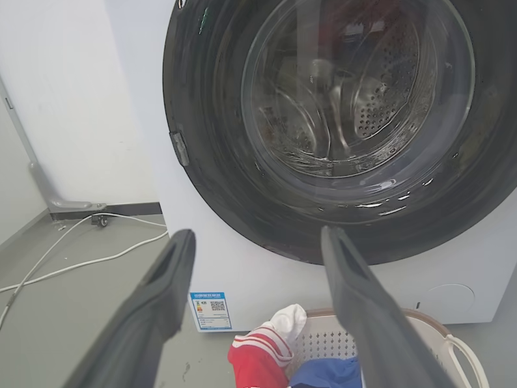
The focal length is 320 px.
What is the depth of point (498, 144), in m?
0.415
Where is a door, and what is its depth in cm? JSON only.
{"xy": [366, 120], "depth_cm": 48.9}
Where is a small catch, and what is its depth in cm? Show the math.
Location: (180, 148)
Endpoints: (174, 131), (186, 166)
Apparent span = √((186 - 174)² + (166 - 131)²) = 37 px
Physical span ≈ 4.8 cm
Depth = focal length × physical span / apparent span = 320 × 4.8 / 37 = 41.5 cm
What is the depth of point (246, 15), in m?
0.372
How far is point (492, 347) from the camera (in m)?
0.625
